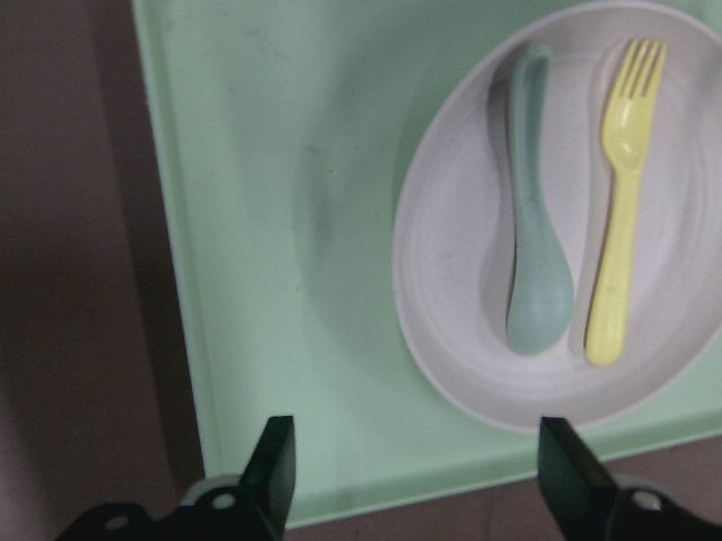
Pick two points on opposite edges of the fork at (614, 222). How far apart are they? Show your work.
True size ≈ 17.5 cm
Edge pixels: (594, 364), (641, 38)
Size in pixels = √((641 - 594)² + (364 - 38)²) = 329 px
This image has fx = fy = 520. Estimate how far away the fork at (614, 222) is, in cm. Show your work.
Depth = focal length · true size / size in pixels = 520 · 17.5 / 329 = 27.7 cm
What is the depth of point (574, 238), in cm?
29.2
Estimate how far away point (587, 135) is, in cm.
28.0
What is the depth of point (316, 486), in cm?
28.6
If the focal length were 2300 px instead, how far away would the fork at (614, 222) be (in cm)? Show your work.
Depth = focal length · true size / size in pixels = 2300 · 17.5 / 329 = 122.3 cm
